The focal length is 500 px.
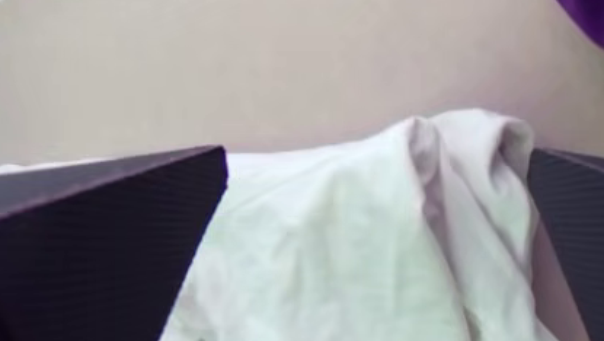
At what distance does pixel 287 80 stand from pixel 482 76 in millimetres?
125

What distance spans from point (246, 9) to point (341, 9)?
0.074 m

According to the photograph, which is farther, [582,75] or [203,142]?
[203,142]

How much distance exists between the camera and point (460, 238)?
0.674 feet

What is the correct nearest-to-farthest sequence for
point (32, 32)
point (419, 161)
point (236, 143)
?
point (419, 161) < point (236, 143) < point (32, 32)

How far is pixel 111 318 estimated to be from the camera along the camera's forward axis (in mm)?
76

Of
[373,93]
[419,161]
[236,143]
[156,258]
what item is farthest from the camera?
[236,143]

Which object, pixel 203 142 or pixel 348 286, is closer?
pixel 348 286

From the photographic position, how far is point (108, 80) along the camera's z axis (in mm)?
400

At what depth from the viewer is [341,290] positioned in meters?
0.226

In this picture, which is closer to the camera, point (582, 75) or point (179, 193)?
point (179, 193)

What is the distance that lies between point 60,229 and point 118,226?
0.53 inches

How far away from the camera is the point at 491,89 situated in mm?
266

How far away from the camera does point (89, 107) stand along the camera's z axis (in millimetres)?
408

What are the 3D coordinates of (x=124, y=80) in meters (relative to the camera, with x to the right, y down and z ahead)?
(-0.148, -0.066, 0.391)

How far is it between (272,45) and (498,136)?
17.7cm

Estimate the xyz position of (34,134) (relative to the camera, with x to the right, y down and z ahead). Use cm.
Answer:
(-26.4, -1.8, 44.4)

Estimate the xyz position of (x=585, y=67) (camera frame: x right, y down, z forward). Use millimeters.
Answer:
(157, -51, 242)

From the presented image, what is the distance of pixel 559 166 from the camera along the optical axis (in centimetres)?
9.1

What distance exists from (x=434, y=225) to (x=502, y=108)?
9.8 cm

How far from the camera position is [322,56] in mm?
314

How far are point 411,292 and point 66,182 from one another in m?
0.167

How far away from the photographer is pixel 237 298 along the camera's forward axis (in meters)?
0.282
